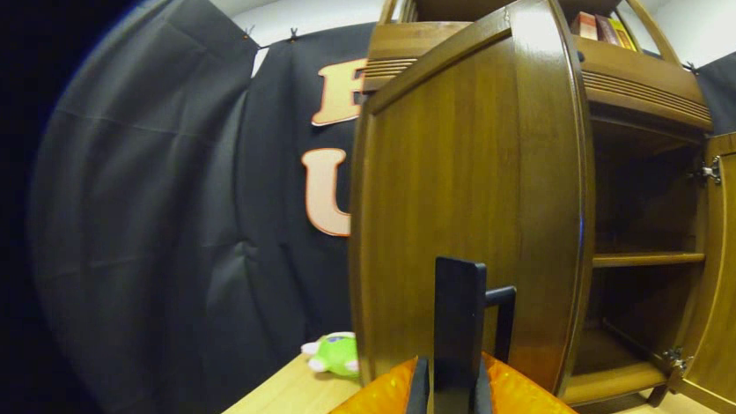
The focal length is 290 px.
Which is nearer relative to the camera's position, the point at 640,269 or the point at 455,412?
the point at 455,412

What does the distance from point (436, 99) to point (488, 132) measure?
0.085 meters

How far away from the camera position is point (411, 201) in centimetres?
27.5

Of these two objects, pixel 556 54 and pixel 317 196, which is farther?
pixel 317 196

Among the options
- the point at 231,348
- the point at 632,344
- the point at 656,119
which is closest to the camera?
the point at 656,119

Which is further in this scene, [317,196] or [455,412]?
[317,196]

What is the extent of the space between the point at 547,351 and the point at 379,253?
0.226 m

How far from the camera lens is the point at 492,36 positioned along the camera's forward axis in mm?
186

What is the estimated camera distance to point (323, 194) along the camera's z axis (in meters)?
0.932

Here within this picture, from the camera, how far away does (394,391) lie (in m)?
0.098

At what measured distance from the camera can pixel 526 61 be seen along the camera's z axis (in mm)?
155

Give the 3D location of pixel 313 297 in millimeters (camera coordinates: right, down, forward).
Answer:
(-218, 372, 999)

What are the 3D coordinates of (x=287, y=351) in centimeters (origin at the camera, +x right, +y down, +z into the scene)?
(-36.2, 62.6, 96.0)

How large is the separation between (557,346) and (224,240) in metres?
0.992

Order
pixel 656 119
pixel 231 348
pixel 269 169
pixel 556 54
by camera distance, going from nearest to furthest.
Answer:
1. pixel 556 54
2. pixel 656 119
3. pixel 231 348
4. pixel 269 169

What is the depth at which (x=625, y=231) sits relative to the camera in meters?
0.457

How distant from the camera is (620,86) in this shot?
23.7 cm

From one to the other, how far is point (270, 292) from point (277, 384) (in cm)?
47.7

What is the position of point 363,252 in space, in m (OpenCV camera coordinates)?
(-0.007, 0.065, 0.357)

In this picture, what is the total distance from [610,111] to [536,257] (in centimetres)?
30.8

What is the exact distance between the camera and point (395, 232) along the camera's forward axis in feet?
0.967

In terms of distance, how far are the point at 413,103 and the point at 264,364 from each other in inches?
42.99

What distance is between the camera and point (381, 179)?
333 mm
